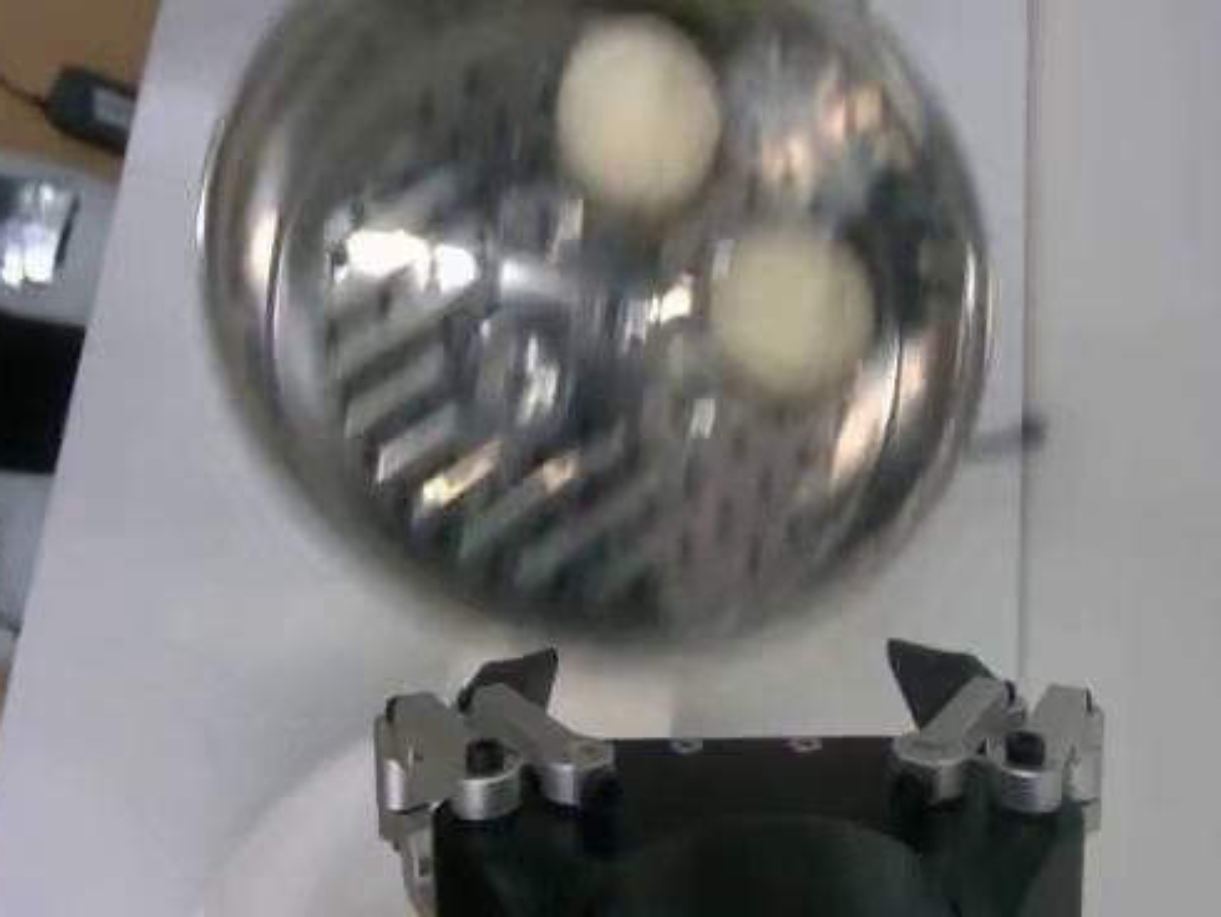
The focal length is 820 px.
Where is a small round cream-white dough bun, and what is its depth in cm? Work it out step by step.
Position in the image: (641, 95)
Endpoints: (561, 90), (719, 137)
Size in the image = √((719 - 561)² + (137 - 90)²) = 165 px
Actual size ≈ 7.0 cm
Depth = focal length × actual size / size in the image = 820 × 7.0 / 165 = 34.8 cm
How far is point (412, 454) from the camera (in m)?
0.35
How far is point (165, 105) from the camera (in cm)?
50.0
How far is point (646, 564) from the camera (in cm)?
36.4
